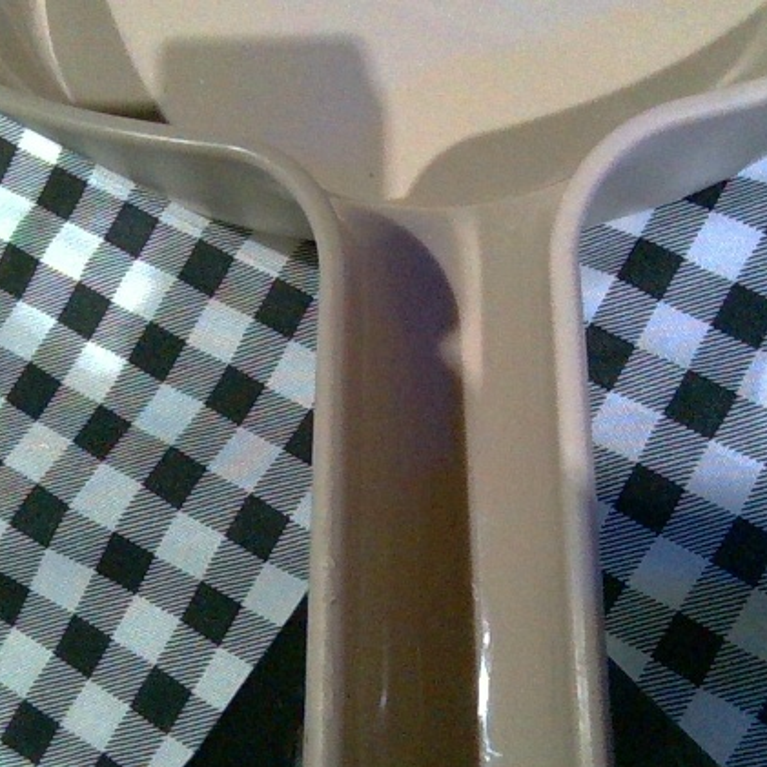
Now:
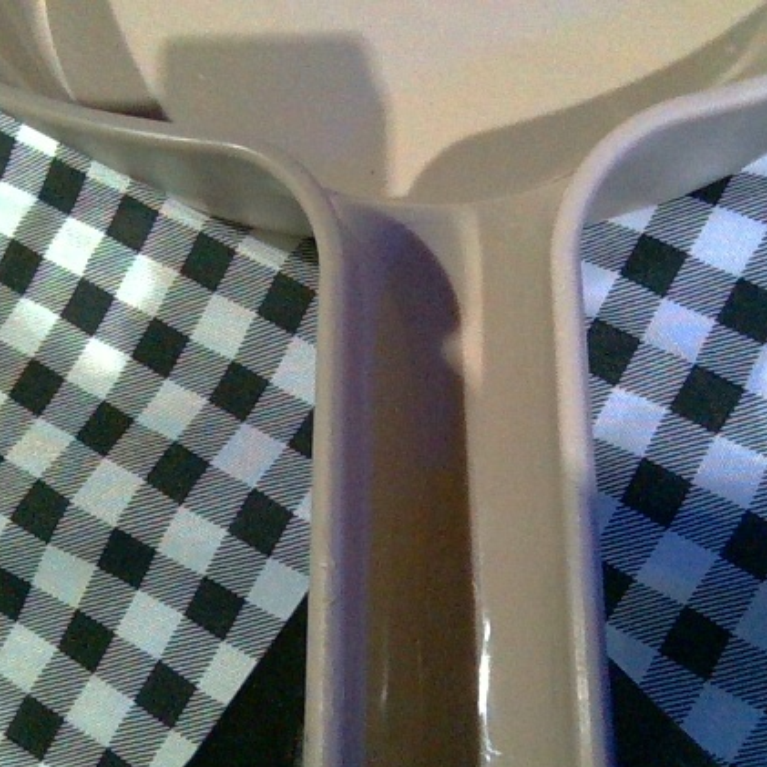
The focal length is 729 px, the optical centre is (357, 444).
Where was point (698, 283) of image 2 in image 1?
[694, 287]
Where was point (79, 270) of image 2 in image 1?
[76, 274]
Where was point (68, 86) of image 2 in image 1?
[67, 89]
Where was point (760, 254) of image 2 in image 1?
[755, 259]
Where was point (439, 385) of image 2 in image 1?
[434, 393]
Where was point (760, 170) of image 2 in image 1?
[756, 175]
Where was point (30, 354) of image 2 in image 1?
[27, 358]
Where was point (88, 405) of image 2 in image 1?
[85, 409]
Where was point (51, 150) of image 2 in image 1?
[54, 157]
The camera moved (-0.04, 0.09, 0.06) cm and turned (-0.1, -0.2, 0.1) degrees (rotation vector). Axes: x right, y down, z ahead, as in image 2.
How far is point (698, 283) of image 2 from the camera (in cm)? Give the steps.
Match in image 1: (694, 287)
Lens distortion: small
With the camera's turn undone = (694, 287) rotated by (0.1, 0.2, -0.1) degrees = (697, 285)
Shift in y = 285 - 283 = 2 px, too small to triangulate
Depth by eye ~ 13.7 cm
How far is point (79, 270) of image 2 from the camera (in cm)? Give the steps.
Match in image 1: (76, 274)
Lens distortion: small
With the camera's turn undone = (76, 274) rotated by (0.1, 0.2, -0.1) degrees = (79, 273)
Shift in y = 273 - 270 = 3 px, too small to triangulate
Depth by eye ~ 15.7 cm
